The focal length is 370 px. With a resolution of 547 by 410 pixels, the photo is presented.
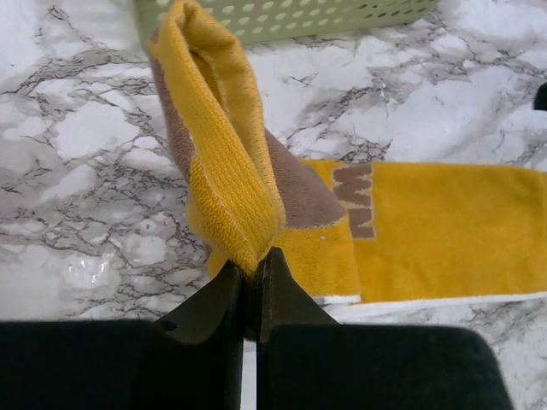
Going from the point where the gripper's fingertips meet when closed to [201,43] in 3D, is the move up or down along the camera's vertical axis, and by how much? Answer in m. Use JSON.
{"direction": "up", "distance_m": 0.077}

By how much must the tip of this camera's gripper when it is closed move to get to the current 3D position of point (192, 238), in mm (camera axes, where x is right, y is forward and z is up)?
(-54, 131, -5)

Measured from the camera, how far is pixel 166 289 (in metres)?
0.269

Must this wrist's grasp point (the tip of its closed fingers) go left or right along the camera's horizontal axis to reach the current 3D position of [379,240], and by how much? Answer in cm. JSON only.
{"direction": "right", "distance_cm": 9.7}

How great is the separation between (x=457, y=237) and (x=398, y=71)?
6.50 inches

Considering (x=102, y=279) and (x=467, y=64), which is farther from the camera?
(x=467, y=64)

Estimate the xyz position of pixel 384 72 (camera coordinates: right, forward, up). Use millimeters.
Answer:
(104, 349, 125)

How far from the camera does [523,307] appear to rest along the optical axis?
349 millimetres

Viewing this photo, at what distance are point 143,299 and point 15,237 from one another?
0.311 feet

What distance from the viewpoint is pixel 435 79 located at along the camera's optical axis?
1.195 ft

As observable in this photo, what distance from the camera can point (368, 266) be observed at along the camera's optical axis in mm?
306

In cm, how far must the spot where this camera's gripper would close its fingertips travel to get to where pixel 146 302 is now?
15.1

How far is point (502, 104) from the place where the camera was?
0.382 m

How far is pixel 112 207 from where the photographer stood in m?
0.269

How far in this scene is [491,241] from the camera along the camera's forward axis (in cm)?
34.1

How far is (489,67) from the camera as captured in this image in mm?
386

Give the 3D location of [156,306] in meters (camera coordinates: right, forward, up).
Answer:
(-0.084, 0.266, -0.073)

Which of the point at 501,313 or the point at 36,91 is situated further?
the point at 501,313

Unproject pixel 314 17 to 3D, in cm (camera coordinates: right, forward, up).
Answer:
(3.3, 29.8, 15.1)

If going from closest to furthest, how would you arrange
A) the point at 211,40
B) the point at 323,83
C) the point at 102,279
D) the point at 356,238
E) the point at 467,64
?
the point at 211,40 < the point at 102,279 < the point at 356,238 < the point at 323,83 < the point at 467,64

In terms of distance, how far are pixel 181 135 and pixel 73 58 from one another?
21.6 centimetres

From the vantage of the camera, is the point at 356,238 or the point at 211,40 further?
the point at 356,238

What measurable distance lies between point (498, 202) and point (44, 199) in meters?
0.388

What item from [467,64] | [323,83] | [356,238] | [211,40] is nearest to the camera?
[211,40]

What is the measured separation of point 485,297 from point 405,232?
0.320 ft

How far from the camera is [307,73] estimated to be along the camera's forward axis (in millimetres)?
327

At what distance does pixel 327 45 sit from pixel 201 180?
0.879ft
